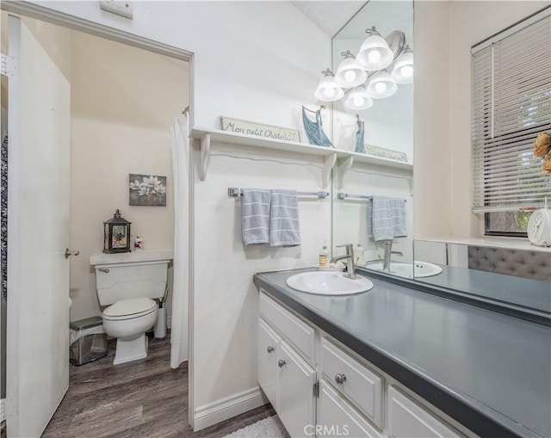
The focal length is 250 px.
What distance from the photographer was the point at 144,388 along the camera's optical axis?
1.72 m

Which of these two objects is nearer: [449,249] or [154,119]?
[449,249]

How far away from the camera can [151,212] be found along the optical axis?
8.48 feet

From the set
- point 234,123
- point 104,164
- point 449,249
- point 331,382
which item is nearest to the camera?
point 331,382

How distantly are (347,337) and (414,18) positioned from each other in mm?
1655

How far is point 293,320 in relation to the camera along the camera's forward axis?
114 centimetres

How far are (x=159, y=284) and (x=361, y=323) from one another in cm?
209

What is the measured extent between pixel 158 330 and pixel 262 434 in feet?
4.95

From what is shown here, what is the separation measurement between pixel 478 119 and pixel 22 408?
269 centimetres

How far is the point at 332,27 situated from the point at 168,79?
1821 millimetres

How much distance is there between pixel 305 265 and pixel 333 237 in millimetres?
302

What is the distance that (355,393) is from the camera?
782 mm

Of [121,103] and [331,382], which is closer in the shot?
[331,382]

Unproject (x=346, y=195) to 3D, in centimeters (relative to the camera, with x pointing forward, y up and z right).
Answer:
(177, 17, 51)

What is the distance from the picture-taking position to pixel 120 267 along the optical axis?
222 centimetres

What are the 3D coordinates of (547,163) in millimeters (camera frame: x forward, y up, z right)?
(852, 193, 935)

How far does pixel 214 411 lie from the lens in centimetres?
145

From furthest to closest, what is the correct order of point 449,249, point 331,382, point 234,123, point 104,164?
point 104,164 > point 234,123 > point 449,249 > point 331,382

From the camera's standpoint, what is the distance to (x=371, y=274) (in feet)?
4.97

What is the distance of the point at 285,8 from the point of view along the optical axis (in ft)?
5.57

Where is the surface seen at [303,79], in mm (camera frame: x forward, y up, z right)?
(1756, 990, 199)

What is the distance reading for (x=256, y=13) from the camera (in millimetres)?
1585

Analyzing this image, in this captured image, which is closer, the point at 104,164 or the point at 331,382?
the point at 331,382
